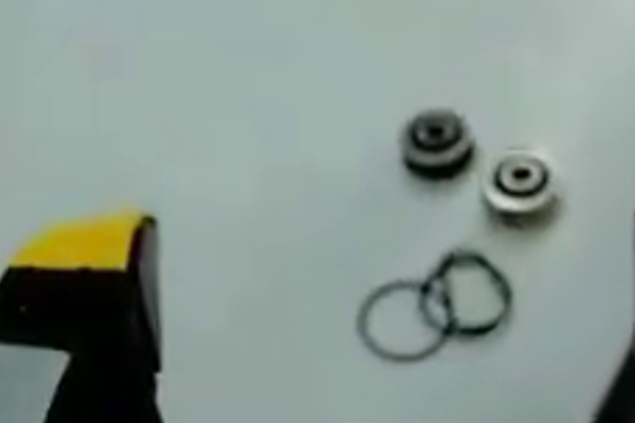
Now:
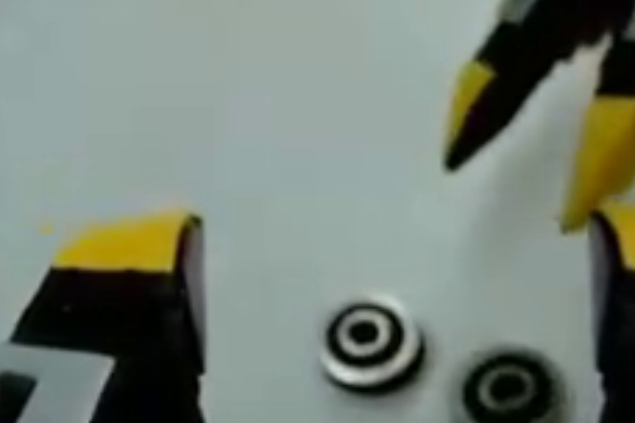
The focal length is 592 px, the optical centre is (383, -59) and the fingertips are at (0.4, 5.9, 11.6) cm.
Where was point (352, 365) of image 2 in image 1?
[424, 151]
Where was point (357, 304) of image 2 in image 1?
[433, 112]
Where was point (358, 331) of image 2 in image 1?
[431, 130]
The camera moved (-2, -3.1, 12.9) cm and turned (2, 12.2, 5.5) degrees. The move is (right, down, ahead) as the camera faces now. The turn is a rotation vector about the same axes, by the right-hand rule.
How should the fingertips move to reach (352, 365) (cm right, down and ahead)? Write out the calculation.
Same point in image 1: (424, 151)
Lens distortion: too large to triangulate
Depth by eye ≈ 17.7 cm
Right of the camera ≈ -1.2 cm
Down from the camera ≈ 15.6 cm
From the fingertips = (right, down, depth) − fingertips = (-1.2, 15.6, 17.7) − (0.4, 5.9, 11.6) = (-1.6, 9.7, 6.1) cm
Between the fingers? no
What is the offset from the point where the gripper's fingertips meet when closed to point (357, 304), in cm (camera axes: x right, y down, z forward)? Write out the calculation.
Same point in image 1: (433, 112)
Lens distortion: too large to triangulate
Depth by eye ≈ 20.2 cm
Right of the camera ≈ -1.0 cm
Down from the camera ≈ 14.3 cm
From the fingertips = (right, down, depth) − fingertips = (-1.0, 14.3, 20.2) − (0.4, 5.9, 11.6) = (-1.4, 8.4, 8.6) cm
Between the fingers? no
